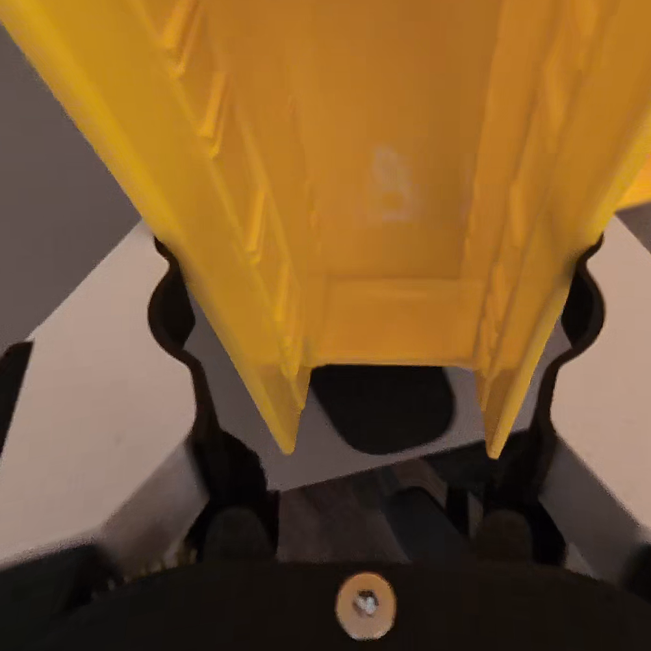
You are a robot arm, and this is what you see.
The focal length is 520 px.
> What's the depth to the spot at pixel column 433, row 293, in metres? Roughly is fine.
0.27 metres or so.
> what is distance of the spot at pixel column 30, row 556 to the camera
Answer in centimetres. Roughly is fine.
7 centimetres from the camera.
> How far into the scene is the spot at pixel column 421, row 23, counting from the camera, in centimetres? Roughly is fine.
It's about 16 centimetres away.
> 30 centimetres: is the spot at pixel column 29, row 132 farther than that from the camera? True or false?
true
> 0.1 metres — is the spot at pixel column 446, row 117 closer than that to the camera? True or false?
false
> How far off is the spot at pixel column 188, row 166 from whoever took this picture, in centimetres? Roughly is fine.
Maybe 11 centimetres.
